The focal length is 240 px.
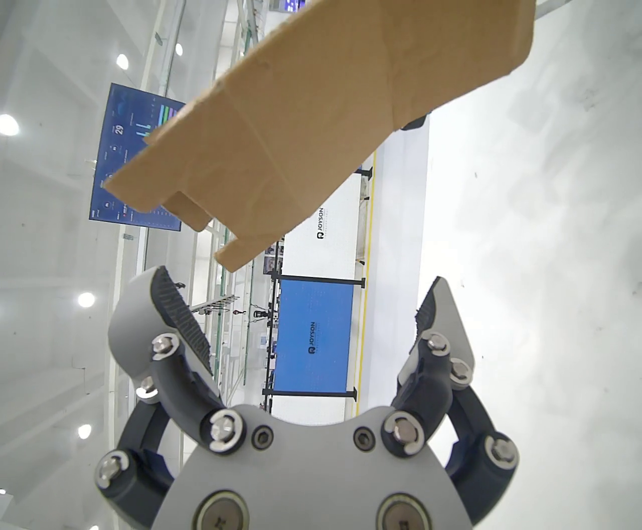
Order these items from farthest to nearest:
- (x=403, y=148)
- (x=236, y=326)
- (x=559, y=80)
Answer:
(x=236, y=326) > (x=403, y=148) > (x=559, y=80)

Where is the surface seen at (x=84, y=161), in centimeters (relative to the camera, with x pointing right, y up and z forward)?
(-413.6, 198.7, 407.2)

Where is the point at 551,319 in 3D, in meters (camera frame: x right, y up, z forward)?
(0.258, -0.052, 0.244)

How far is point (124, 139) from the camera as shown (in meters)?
2.64

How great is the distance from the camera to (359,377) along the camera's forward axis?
9.131 feet

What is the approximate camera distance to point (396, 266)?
2.11m

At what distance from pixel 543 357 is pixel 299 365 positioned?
112.73 inches

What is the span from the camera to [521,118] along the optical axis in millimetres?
289

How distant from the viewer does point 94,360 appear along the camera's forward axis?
4426 mm

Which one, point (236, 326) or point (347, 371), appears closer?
point (347, 371)

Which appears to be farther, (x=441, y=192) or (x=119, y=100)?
(x=119, y=100)

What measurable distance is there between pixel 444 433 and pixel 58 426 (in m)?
6.42

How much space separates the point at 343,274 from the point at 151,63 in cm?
468.7

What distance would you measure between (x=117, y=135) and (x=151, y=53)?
7.502 feet

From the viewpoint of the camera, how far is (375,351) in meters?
2.41

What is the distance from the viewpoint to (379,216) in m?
2.63

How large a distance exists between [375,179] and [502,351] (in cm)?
283.8

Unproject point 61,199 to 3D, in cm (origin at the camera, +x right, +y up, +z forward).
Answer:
(-425.6, 122.3, 378.9)

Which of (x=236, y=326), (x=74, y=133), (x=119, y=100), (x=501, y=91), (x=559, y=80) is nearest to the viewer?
(x=559, y=80)

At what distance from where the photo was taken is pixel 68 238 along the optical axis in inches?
154.56

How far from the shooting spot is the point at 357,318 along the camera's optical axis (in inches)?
119.70

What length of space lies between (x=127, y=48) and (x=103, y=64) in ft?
1.91

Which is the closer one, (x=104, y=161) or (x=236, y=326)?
(x=104, y=161)
